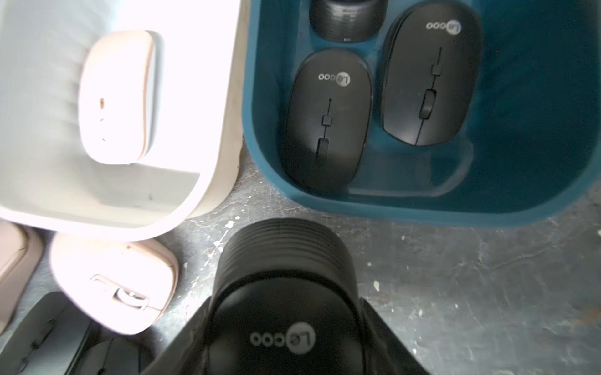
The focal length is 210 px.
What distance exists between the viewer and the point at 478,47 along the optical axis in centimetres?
13.2

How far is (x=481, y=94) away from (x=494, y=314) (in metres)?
0.14

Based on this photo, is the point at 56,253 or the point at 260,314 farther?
the point at 56,253

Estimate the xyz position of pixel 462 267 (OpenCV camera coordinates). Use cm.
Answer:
(12.3, 5.3, 14.9)

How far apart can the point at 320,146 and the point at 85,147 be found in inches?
7.30

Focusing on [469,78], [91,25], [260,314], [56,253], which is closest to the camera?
[260,314]

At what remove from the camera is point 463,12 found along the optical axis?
0.14 meters

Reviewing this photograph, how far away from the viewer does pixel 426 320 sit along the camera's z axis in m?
0.15

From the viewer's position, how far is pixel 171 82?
183mm

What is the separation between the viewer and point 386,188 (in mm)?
155

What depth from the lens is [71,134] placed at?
6.76 inches

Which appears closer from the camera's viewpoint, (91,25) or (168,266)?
(168,266)

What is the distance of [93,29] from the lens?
0.18 metres

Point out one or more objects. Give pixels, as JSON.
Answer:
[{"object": "black mouse", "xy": [283, 291]}]

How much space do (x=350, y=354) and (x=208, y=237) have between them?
137 millimetres

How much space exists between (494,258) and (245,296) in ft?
0.59

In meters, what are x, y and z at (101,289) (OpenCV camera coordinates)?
(-0.125, 0.063, 0.140)

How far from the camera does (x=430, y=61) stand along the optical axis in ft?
0.44
